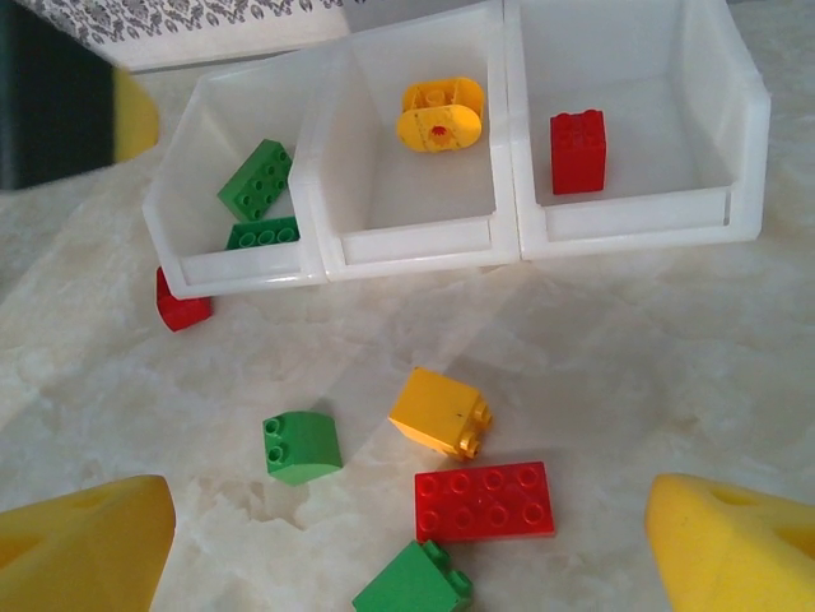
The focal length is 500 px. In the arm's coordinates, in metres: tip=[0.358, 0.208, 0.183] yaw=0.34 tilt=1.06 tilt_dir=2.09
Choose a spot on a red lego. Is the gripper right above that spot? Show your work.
Red lego: at (467, 504)
Spot straight below the gripper: (520, 584)
Offset right in the picture ≈ -0.018 m
Offset up in the picture ≈ 0.032 m
Picture right, in the arm's axes = (cos(yaw), sin(yaw)) = (cos(0.34), sin(0.34)) = (0.943, 0.333)
Picture up, in the arm's axes = (-sin(yaw), cos(yaw)) = (-0.333, 0.943)
Move = offset right × picture right + offset up × picture up = -0.018 × (0.943, 0.333) + 0.032 × (-0.333, 0.943) = (-0.028, 0.024) m
Goal = tip + move = (0.358, 0.208) + (-0.028, 0.024) = (0.330, 0.232) m
Distance to move = √((-0.028)² + 0.024²) = 0.037 m
Lined up (within 0.02 m)? 0.037 ≥ 0.02, so no
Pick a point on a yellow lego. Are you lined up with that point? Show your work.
Yellow lego: at (439, 413)
Spot straight below the gripper: (520, 584)
Offset right in the picture ≈ -0.027 m
Offset up in the picture ≈ 0.073 m
Picture right, in the arm's axes = (cos(yaw), sin(yaw)) = (cos(0.34), sin(0.34)) = (0.943, 0.333)
Picture up, in the arm's axes = (-sin(yaw), cos(yaw)) = (-0.333, 0.943)
Move = offset right × picture right + offset up × picture up = -0.027 × (0.943, 0.333) + 0.073 × (-0.333, 0.943) = (-0.050, 0.060) m
Goal = tip + move = (0.358, 0.208) + (-0.050, 0.060) = (0.308, 0.268) m
Distance to move = √((-0.050)² + 0.060²) = 0.078 m
Lined up (within 0.02 m)? 0.078 ≥ 0.02, so no
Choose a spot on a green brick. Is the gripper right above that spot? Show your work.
Green brick: at (259, 181)
Spot straight below the gripper: (520, 584)
Offset right in the picture ≈ -0.161 m
Offset up in the picture ≈ 0.276 m
Picture right, in the arm's axes = (cos(yaw), sin(yaw)) = (cos(0.34), sin(0.34)) = (0.943, 0.333)
Picture up, in the arm's axes = (-sin(yaw), cos(yaw)) = (-0.333, 0.943)
Move = offset right × picture right + offset up × picture up = -0.161 × (0.943, 0.333) + 0.276 × (-0.333, 0.943) = (-0.244, 0.207) m
Goal = tip + move = (0.358, 0.208) + (-0.244, 0.207) = (0.114, 0.415) m
Distance to move = √((-0.244)² + 0.207²) = 0.320 m
Lined up (within 0.02 m)? 0.320 ≥ 0.02, so no
